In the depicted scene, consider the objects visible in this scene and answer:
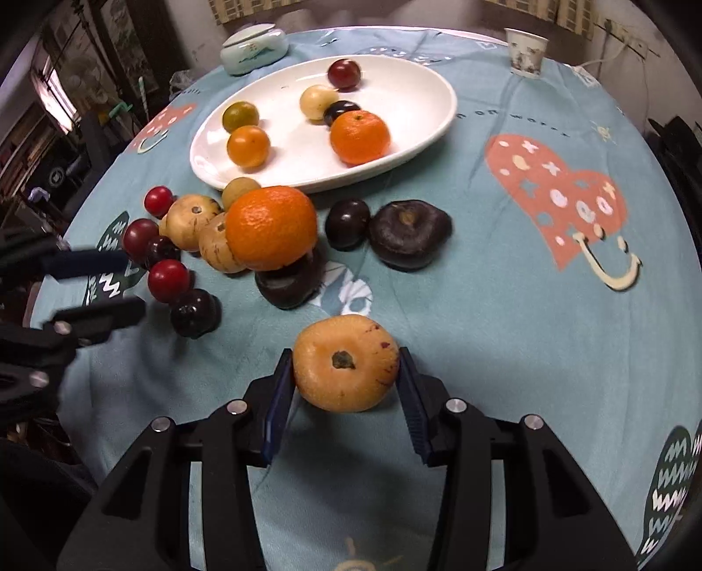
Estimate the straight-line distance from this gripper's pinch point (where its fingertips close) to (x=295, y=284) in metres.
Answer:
0.05

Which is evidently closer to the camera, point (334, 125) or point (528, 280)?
point (528, 280)

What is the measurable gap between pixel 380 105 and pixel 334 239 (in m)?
0.17

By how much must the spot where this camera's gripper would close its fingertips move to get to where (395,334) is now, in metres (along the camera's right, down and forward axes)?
(0.024, -0.011, 0.010)

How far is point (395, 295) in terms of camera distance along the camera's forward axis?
0.15 meters

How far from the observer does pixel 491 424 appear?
0.07m

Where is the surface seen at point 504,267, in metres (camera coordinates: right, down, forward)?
(0.096, -0.012, 0.146)

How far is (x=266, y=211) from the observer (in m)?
0.11

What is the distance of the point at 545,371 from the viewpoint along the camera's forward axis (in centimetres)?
11.6

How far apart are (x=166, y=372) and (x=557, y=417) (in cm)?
24.3

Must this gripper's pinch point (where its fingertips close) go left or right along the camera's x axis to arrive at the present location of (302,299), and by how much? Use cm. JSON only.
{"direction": "left", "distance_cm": 2.6}

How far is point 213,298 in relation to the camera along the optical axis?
0.539 ft

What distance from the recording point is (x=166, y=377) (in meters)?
0.14

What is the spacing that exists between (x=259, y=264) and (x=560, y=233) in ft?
0.65

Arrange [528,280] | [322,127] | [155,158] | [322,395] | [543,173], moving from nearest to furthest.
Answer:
[322,395] < [528,280] < [543,173] < [322,127] < [155,158]

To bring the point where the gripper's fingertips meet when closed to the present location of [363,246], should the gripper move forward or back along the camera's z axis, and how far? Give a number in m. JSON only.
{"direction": "forward", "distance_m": 0.037}

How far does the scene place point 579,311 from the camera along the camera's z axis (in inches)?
4.89

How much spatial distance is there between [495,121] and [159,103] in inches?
69.08

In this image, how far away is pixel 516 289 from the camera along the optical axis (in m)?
0.14

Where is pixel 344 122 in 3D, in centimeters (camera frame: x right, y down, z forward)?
(-0.2, -11.5, 16.4)

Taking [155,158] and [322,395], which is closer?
[322,395]

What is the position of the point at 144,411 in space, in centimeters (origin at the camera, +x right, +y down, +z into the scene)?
(-14.2, 8.7, 13.3)

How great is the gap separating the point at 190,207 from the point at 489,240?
0.21 m

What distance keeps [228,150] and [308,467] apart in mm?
232

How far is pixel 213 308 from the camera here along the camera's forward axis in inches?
5.85

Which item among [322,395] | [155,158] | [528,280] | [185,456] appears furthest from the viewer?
[155,158]
